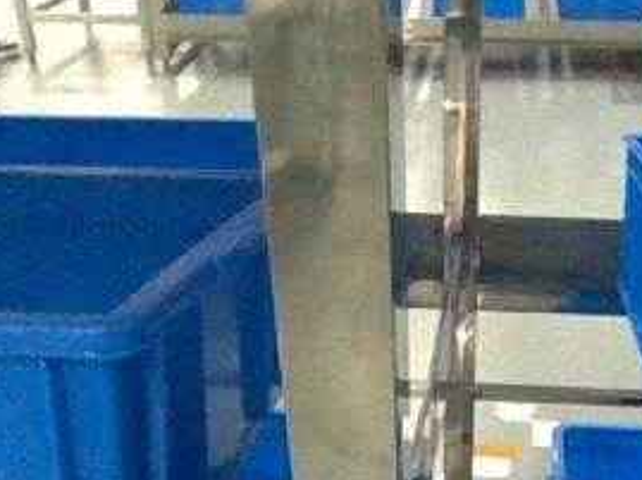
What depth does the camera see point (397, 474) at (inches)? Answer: It's about 13 in away.
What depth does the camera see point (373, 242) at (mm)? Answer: The camera is 289 mm from point (373, 242).
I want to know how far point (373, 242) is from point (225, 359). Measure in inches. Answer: Close to 12 in.
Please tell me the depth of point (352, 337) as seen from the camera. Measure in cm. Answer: Looks like 30 cm.
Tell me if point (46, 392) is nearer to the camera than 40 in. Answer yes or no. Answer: yes
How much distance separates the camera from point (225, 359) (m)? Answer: Roughly 0.58 m.
